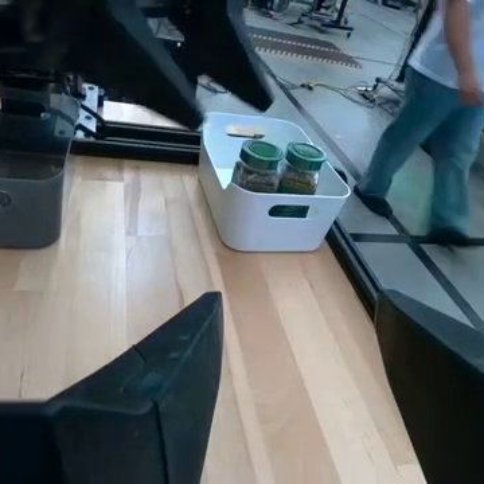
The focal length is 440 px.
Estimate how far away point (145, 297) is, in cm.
40.1
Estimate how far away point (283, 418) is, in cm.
33.6
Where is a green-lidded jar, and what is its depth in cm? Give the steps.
Position in the image: (261, 155)
Edge pixels: (253, 191), (264, 141)
Span in pixels = √((264 - 253)² + (191 - 141)²) = 51 px
Actual span ≈ 5.4 cm
Depth = focal length · actual span / span in pixels = 440 · 5.4 / 51 = 46.6 cm
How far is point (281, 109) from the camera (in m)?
3.486
